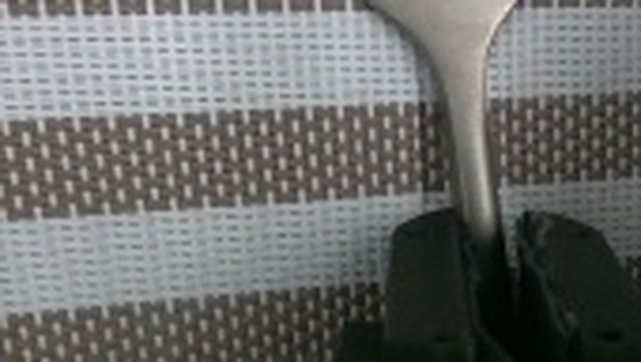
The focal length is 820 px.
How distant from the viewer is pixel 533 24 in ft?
0.34

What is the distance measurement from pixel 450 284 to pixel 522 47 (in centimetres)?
4.0

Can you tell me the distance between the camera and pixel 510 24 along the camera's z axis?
0.10 m

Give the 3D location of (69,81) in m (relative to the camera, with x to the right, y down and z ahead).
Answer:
(-0.028, -0.011, 0.097)

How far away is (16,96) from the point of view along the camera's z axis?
97mm

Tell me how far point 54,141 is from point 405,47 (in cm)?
4.2

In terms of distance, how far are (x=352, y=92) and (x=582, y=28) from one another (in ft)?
0.10

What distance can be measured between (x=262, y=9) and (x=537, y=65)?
35 mm

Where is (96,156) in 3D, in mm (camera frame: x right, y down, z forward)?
(-25, -3, 99)

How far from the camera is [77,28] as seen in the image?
0.316ft

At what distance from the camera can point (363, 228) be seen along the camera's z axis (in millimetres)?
105

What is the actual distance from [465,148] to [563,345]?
0.03 meters

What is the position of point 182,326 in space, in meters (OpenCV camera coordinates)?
(-0.017, 0.018, 0.104)

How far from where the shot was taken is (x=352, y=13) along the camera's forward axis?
0.10m

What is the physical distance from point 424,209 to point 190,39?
34mm

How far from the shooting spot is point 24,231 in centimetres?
10.0

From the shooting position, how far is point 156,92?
0.323 feet

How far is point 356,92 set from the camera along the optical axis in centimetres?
10.2
